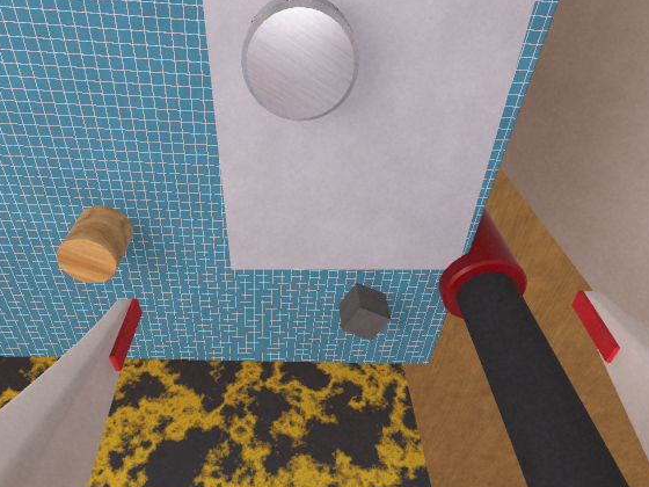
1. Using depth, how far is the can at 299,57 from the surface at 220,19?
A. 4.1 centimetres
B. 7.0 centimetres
B. 7.0 centimetres
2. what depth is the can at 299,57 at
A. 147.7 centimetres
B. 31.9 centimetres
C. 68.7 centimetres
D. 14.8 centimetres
B. 31.9 centimetres
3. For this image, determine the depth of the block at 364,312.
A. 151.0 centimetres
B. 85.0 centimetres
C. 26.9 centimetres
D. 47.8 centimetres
D. 47.8 centimetres
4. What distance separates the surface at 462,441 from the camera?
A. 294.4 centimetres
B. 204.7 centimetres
B. 204.7 centimetres
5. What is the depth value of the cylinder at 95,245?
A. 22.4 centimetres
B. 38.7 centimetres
B. 38.7 centimetres
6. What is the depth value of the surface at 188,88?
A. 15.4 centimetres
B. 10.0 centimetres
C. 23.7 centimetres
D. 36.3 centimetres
D. 36.3 centimetres
